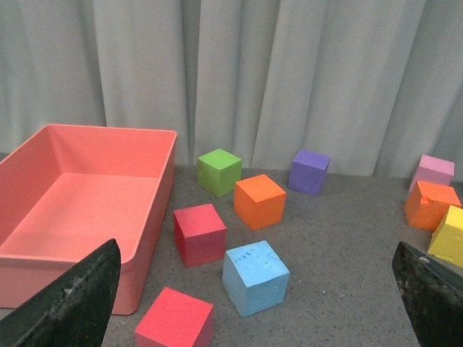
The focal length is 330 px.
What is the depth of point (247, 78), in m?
0.621
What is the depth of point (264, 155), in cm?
68.9
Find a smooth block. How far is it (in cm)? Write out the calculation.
Position in the image: (255, 277)
Endpoints: (243, 246), (267, 307)
Apparent span = √((267 − 243)² + (307 − 246)²) = 66 px
Actual span ≈ 8.2 cm
Distance = focal length × actual span / apparent span = 330 × 8.2 / 66 = 41.0 cm
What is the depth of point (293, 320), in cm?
40.1
